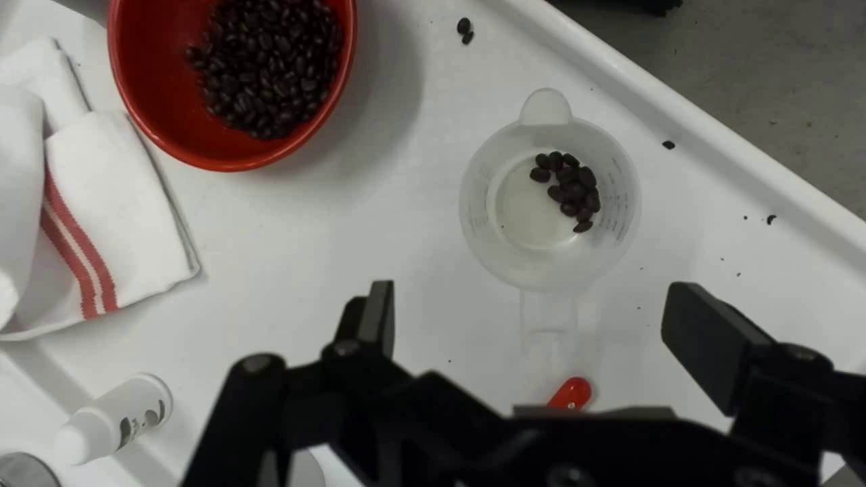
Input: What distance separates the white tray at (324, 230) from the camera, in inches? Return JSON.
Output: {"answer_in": 13.6}
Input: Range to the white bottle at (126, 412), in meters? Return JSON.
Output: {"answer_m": 0.348}
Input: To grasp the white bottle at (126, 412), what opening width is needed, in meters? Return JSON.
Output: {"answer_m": 0.038}
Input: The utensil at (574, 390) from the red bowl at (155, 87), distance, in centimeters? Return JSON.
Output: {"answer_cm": 33.5}
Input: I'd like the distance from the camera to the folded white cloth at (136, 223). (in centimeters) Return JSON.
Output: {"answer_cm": 36.4}
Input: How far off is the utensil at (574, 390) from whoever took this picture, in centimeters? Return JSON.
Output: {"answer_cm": 31.1}
